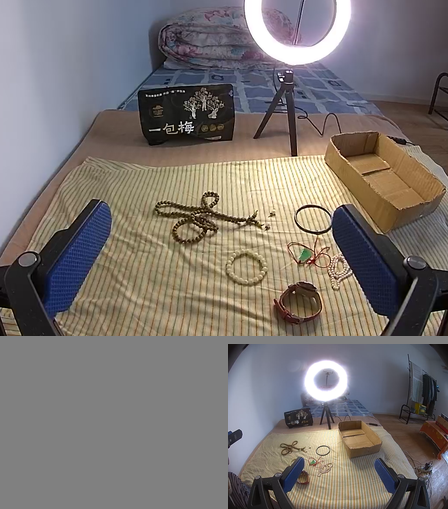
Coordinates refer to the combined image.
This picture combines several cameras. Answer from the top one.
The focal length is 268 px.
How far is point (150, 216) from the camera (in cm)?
43.2
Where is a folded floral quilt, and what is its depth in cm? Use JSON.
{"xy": [209, 38], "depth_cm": 129.8}
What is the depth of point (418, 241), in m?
0.344
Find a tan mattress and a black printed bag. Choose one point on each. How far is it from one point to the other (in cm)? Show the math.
Tan mattress: at (114, 136), depth ≈ 68.5 cm
Black printed bag: at (186, 115), depth ≈ 63.5 cm
Offset in the image plane ≈ 21.2 cm
Depth offset = 68.5 - 63.5 = 5.0 cm
Distance = √(offset in the image plane² + depth offset²) = √(21.2² + 5.0²) = 21.8 cm
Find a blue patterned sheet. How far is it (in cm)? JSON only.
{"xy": [322, 89], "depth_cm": 113.5}
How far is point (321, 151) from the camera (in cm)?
63.4
